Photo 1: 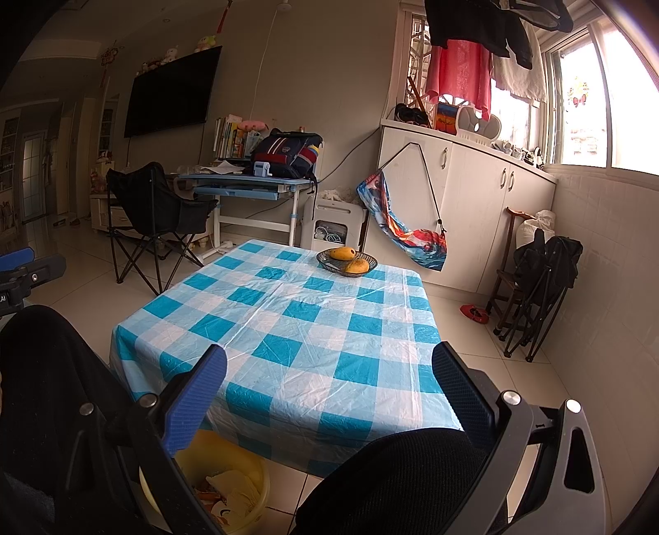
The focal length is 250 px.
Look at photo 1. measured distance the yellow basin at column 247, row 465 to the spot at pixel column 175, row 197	110.2 cm
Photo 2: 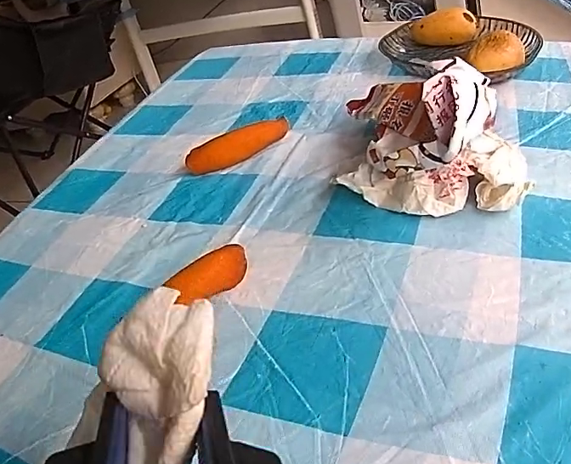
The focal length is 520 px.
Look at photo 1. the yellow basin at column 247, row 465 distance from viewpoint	37.6 cm
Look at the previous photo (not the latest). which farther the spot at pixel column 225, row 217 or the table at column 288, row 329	the spot at pixel column 225, row 217
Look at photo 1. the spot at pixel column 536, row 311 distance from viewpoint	104.6 cm
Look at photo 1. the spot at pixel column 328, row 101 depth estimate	138.4 cm
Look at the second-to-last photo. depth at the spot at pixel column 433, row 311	135.8 cm
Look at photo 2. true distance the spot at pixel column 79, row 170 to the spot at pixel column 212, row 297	20.8 cm
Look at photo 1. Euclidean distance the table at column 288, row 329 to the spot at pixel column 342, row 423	17.4 cm
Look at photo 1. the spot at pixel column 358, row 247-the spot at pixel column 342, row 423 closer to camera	the spot at pixel column 342, row 423
